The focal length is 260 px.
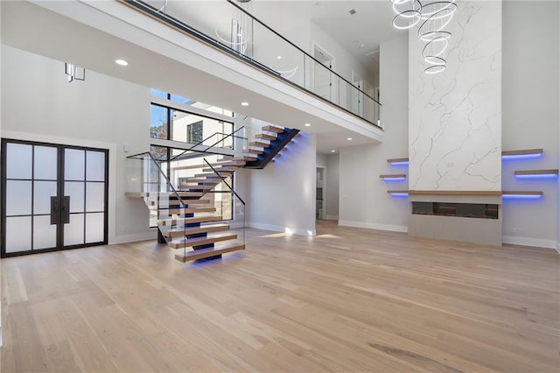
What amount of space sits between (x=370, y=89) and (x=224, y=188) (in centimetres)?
833

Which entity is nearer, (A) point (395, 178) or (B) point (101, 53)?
(B) point (101, 53)

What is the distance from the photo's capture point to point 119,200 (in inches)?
271

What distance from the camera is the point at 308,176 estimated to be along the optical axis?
812cm

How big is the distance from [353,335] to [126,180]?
22.4ft

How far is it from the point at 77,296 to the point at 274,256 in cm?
323

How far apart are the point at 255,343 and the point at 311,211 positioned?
5.85 meters

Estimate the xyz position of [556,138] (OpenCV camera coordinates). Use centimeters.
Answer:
(677, -117, 642)

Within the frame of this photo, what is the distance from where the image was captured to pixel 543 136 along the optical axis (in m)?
6.57

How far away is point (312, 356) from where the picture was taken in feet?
7.11

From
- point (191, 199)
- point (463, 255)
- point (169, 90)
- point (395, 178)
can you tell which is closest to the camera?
point (169, 90)

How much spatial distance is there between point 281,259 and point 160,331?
2938 mm

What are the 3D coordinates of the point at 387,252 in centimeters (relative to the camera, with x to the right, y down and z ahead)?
(238, 147, 582)

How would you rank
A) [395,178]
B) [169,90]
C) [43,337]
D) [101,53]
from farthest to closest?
[395,178]
[169,90]
[101,53]
[43,337]

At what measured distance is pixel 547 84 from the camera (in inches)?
258

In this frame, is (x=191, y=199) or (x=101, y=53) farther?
(x=191, y=199)

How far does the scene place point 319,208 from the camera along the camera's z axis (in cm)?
1261

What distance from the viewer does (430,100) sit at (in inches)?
304

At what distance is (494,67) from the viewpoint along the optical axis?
22.1ft

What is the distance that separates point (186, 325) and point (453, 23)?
9559 millimetres

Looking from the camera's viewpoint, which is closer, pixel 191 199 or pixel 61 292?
pixel 61 292

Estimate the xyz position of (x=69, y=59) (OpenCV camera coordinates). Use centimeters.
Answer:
(-287, -174, 358)

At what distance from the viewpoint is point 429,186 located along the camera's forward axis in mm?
7688
